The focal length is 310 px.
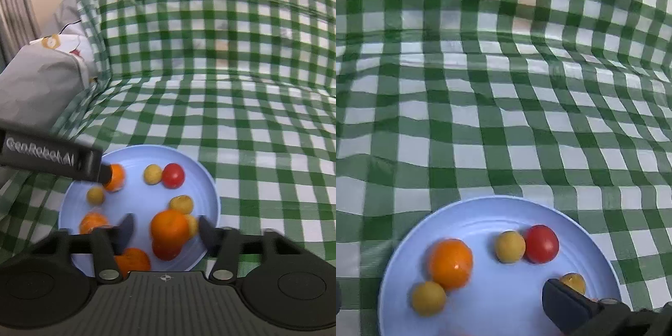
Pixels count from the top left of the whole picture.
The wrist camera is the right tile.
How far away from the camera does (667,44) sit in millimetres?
551

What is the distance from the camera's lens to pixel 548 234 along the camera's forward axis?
25.6 centimetres

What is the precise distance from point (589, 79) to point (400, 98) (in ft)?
0.964

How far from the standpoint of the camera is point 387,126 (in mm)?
303

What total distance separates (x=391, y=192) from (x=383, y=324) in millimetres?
124

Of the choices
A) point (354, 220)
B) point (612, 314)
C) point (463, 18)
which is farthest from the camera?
point (463, 18)

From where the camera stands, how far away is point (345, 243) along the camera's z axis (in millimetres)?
219

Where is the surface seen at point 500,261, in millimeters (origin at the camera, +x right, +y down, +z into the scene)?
(-1, 77, 249)

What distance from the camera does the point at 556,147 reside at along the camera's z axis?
0.360 metres

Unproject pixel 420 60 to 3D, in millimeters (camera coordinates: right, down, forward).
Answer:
(-111, -154, 408)

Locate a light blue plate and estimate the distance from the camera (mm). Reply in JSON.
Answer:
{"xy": [594, 257], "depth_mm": 257}

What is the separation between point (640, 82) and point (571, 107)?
186 mm

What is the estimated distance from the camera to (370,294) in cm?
20.5

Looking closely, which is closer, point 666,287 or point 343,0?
point 666,287

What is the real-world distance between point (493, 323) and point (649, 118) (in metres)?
0.404

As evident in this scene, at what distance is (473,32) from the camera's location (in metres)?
0.479

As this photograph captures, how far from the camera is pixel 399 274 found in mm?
207

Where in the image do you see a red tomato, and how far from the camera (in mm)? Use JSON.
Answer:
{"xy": [542, 244], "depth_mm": 251}
